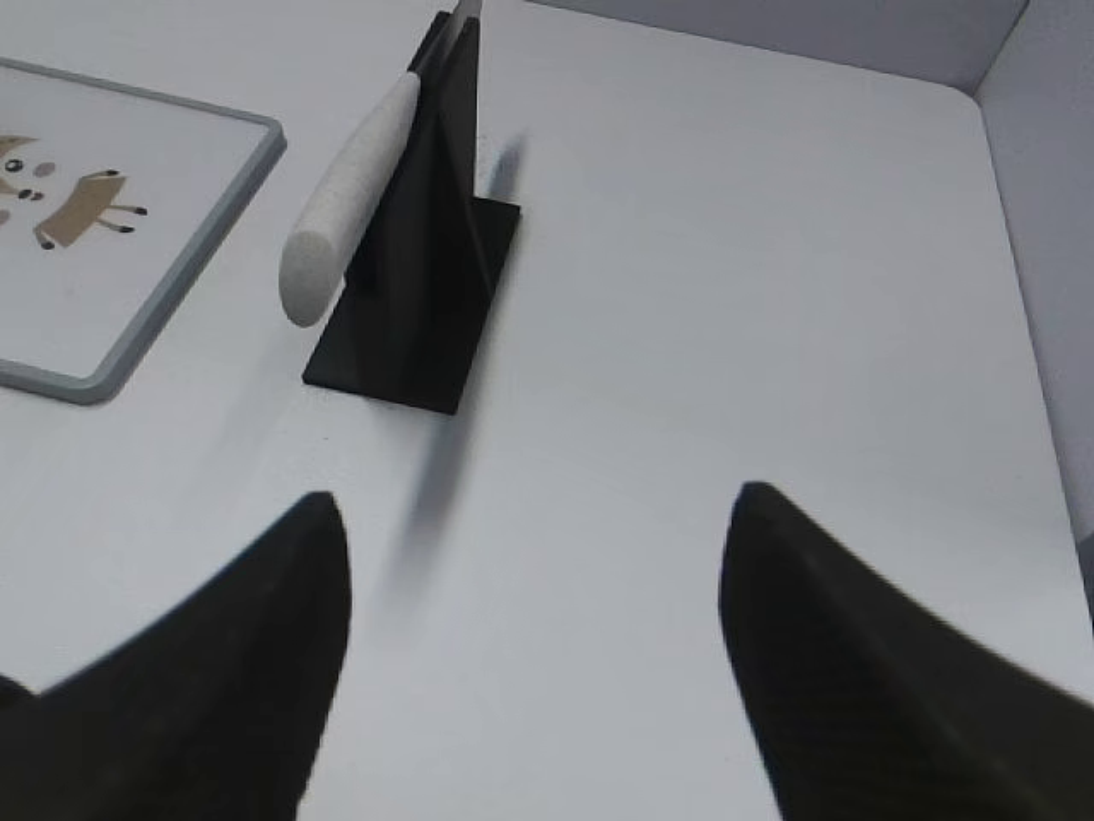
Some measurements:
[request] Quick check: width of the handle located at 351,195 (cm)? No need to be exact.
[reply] 2
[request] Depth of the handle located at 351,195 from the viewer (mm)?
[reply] 290
